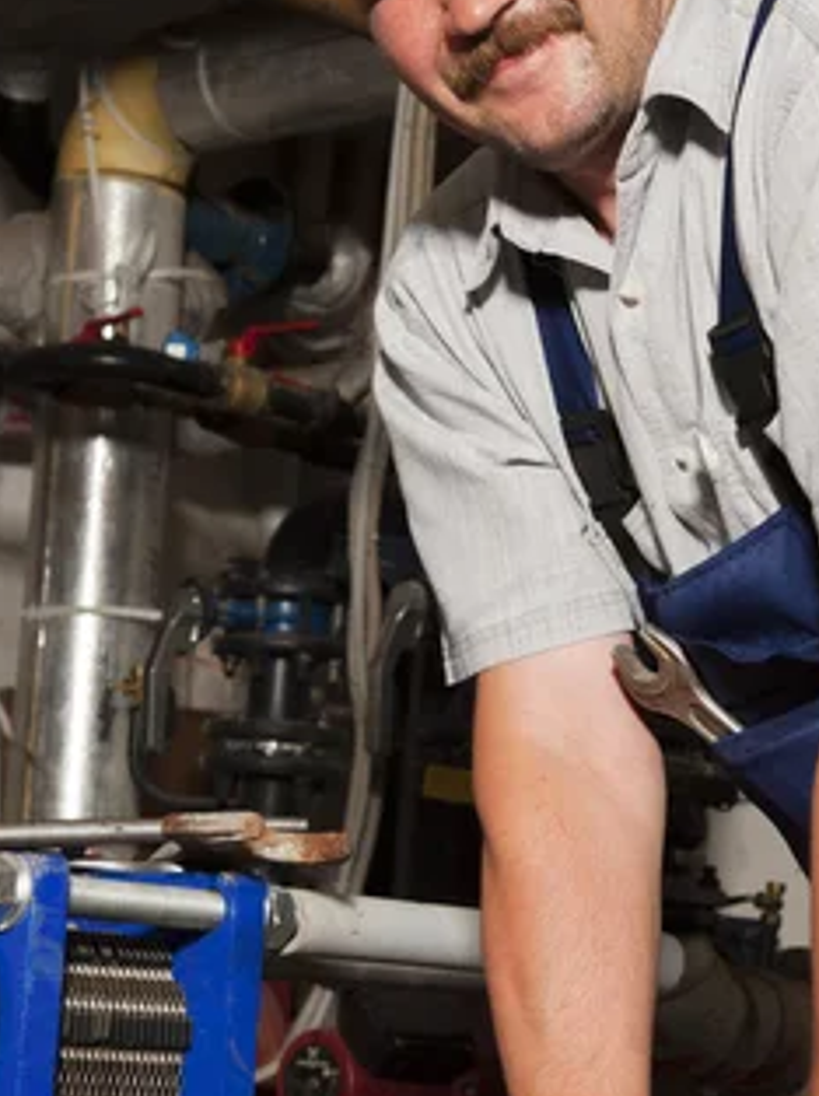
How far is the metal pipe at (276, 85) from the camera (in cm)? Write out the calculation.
Edge pixels: (163, 109), (387, 65)
True size ≈ 29.9 cm
Size in the image = √((387 − 163)² + (109 − 65)²) = 228 px
Focal length ≈ 2410 px
Depth = focal length × true size ÷ size in the image = 2410 × 29.9 ÷ 228 = 316.0 cm
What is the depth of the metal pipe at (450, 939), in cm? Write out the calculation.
Edge pixels: (265, 925), (682, 970)
True size ≈ 27.4 cm
Size in the image = √((682 − 265)² + (970 − 925)²) = 419 px
Depth = focal length × true size ÷ size in the image = 2410 × 27.4 ÷ 419 = 157.6 cm
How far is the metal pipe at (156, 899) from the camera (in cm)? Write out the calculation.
Edge pixels: (68, 893), (226, 914)
True size ≈ 8.3 cm
Size in the image = √((226 − 68)² + (914 − 893)²) = 159 px
Depth = focal length × true size ÷ size in the image = 2410 × 8.3 ÷ 159 = 125.8 cm
